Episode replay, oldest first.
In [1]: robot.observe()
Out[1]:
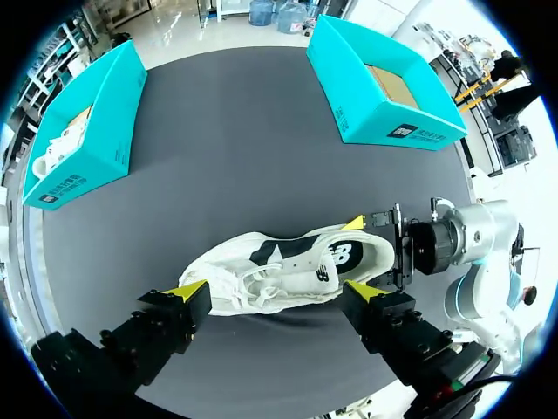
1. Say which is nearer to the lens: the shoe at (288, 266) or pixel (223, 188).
the shoe at (288, 266)
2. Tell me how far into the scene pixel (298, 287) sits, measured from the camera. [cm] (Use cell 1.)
around 18.8 cm
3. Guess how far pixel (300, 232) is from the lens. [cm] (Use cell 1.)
around 29.2 cm
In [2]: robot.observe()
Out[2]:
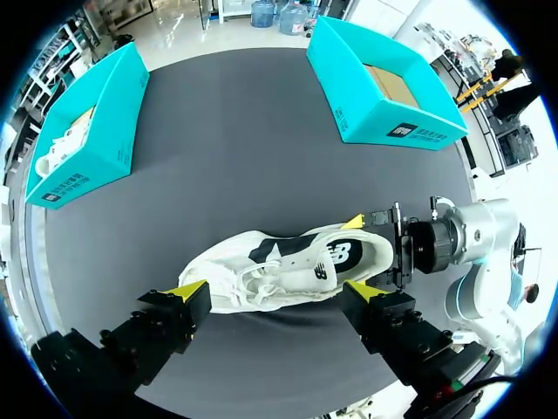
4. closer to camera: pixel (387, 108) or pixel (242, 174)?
pixel (387, 108)
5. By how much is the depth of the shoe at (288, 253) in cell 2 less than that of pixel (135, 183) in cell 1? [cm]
6.2 cm
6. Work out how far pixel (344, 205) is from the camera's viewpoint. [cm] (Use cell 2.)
around 30.9 cm
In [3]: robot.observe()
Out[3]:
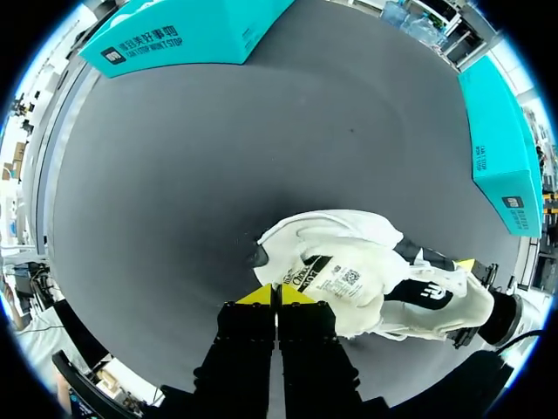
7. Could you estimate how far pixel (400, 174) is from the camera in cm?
around 18.7 cm
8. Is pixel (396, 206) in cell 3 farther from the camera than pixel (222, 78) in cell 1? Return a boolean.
false
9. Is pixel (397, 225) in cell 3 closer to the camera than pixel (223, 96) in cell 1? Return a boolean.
true
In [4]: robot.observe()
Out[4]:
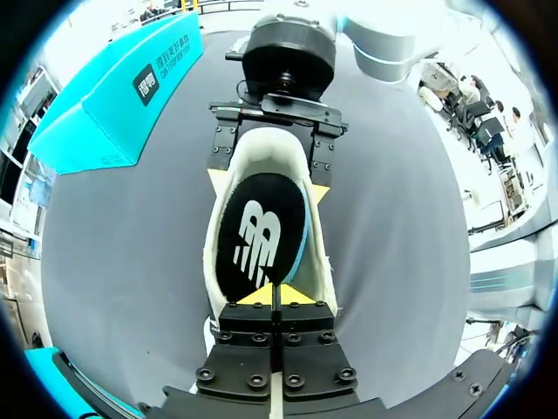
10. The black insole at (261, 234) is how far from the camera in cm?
around 12.0 cm
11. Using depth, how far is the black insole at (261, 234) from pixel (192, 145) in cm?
around 18.6 cm
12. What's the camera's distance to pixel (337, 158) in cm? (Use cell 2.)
around 31.8 cm
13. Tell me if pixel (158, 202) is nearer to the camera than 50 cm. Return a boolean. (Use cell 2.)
true
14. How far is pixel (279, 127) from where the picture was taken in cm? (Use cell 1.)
around 30.8 cm
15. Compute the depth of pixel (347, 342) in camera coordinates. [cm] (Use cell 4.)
around 17.4 cm
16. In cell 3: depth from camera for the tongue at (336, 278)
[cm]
around 11.2 cm
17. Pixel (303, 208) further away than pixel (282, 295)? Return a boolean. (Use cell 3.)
true
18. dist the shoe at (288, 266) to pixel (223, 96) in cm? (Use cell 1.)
around 33.2 cm
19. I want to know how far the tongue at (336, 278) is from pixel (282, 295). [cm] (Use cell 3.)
around 3.9 cm
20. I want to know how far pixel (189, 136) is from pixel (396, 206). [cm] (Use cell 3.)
around 26.3 cm
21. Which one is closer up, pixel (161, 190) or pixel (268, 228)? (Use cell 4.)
pixel (268, 228)
